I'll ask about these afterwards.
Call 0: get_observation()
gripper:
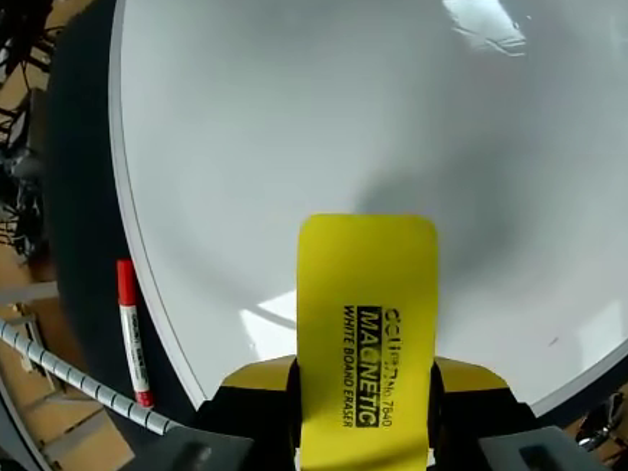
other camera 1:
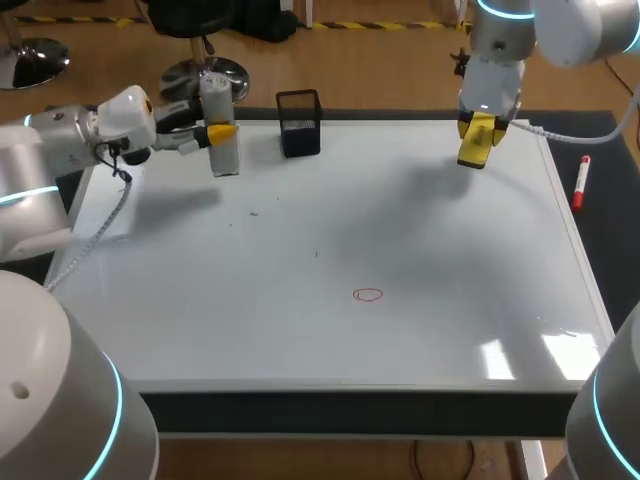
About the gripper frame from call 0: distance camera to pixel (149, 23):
220 millimetres
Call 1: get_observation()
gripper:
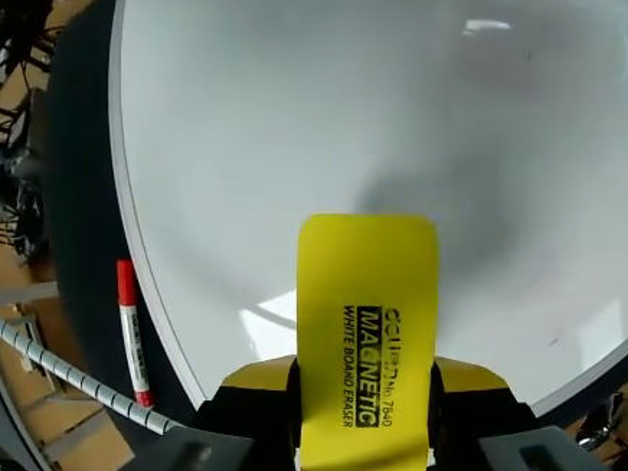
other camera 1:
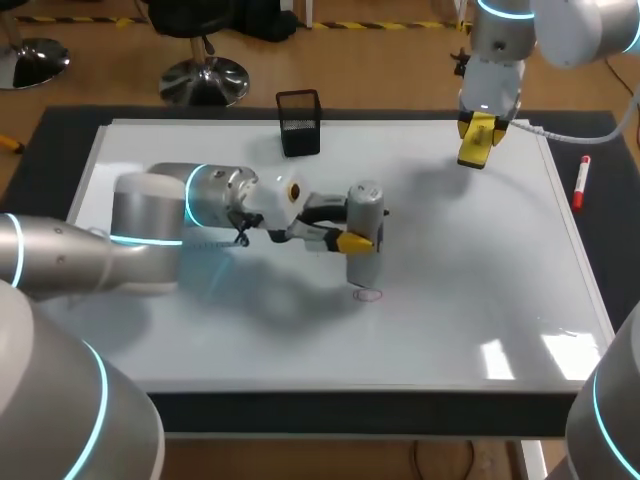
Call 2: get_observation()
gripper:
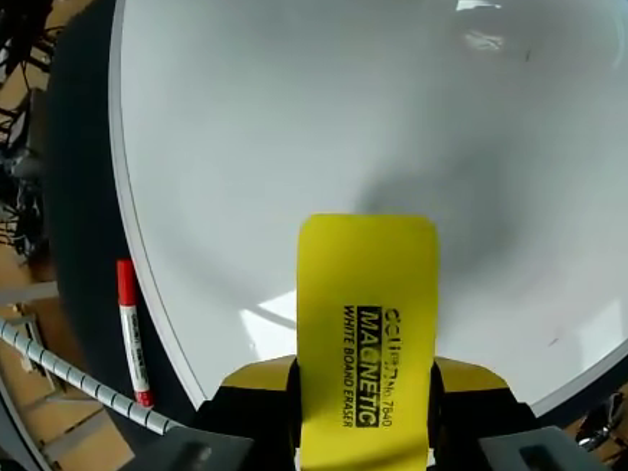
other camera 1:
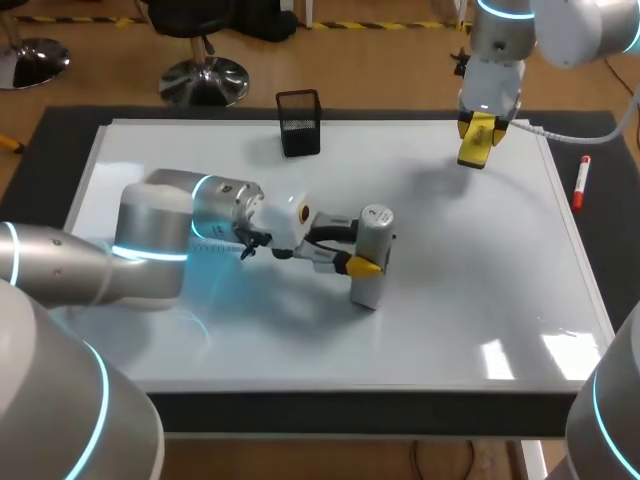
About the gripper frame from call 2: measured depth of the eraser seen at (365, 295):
93 millimetres
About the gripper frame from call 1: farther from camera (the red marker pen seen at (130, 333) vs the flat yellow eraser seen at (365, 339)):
The red marker pen
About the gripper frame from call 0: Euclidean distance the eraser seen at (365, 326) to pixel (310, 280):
23 millimetres
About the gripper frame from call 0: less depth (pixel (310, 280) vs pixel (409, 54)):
Pixel (310, 280)
